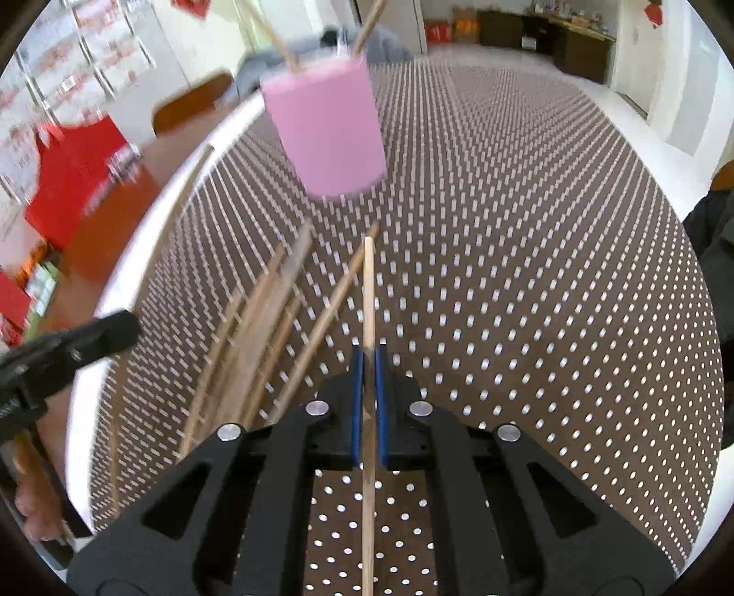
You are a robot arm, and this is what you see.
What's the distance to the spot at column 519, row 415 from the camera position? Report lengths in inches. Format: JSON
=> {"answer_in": 4.7}
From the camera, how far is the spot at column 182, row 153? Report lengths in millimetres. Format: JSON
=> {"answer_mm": 418}
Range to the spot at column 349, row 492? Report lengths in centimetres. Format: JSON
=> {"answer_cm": 11.5}
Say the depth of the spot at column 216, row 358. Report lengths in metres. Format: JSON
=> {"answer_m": 0.169}
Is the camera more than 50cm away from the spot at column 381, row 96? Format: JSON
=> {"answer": false}
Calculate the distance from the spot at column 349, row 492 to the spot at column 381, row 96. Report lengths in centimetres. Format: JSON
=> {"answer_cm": 44.0}
